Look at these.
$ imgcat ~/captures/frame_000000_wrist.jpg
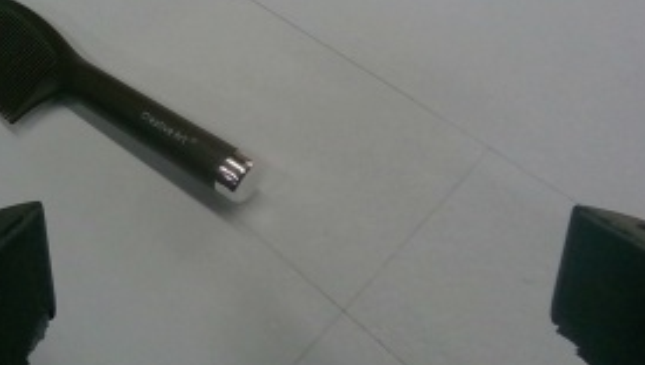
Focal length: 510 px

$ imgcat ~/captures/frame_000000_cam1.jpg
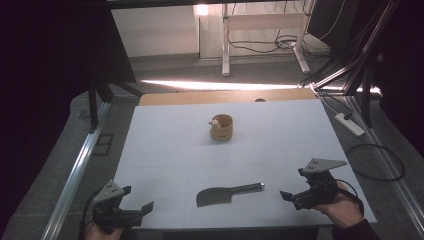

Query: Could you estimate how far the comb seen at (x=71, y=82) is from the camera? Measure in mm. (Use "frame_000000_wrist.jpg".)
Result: The comb seen at (x=71, y=82) sits about 220 mm away.
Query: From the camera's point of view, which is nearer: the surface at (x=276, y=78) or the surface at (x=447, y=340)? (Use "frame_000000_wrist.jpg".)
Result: The surface at (x=447, y=340) is nearer the lens.
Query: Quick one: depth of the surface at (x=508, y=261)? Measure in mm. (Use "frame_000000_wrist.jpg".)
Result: I'd estimate 198 mm.
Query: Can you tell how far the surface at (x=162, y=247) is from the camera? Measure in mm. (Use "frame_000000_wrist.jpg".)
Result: Estimated at 197 mm.
